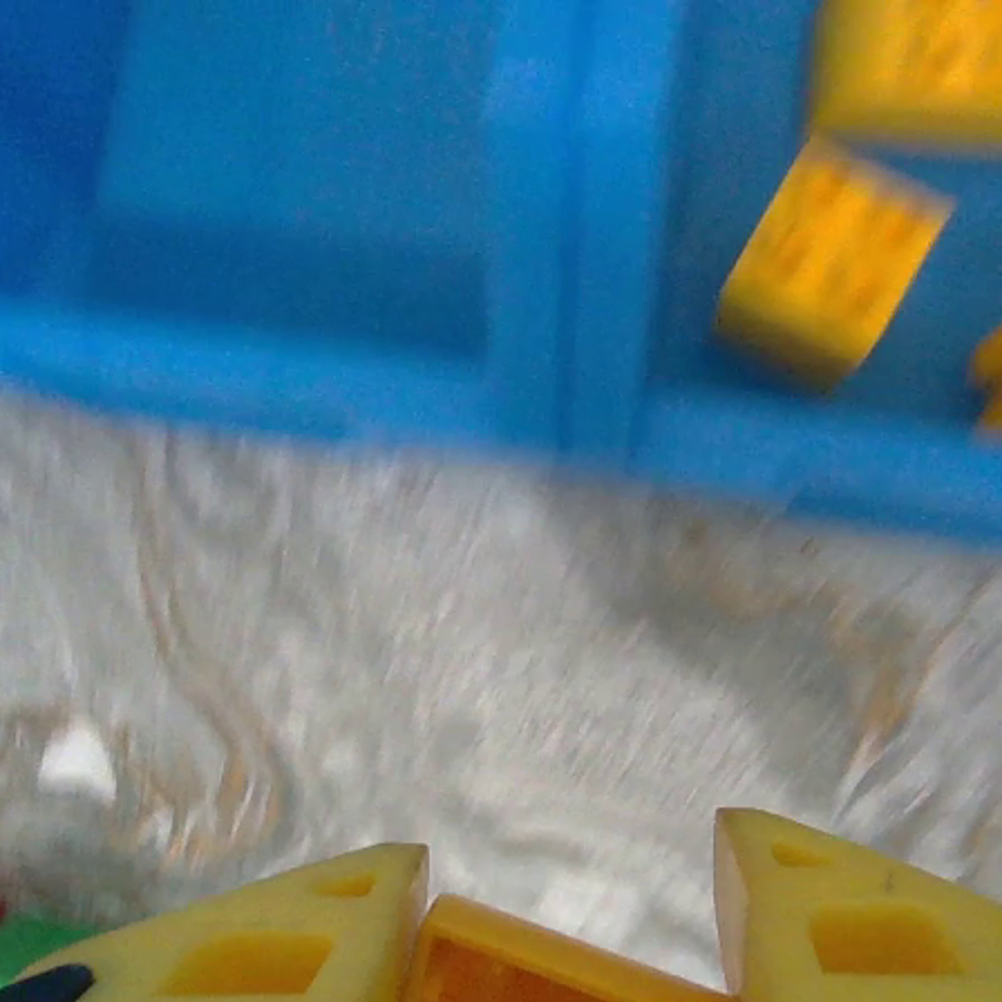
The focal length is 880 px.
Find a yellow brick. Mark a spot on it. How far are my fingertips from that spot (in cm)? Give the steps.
Where the fingertips would meet: at (558, 868), depth ≈ 9.3 cm
Yellow brick: at (830, 258), depth ≈ 17.1 cm
Ahead = object depth − fingertip depth = 17.1 − 9.3 = 7.8 cm
Right of the fingertips ≈ 5.4 cm
Down from the fingertips ≈ -9.0 cm
Straight-line distance = √(ahead² + right² + down²) = √(7.8² + 5.4² + (-9.0)²) = 13.1 cm
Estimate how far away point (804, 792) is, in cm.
20.4
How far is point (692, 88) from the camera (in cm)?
21.5
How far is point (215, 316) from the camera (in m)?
0.22
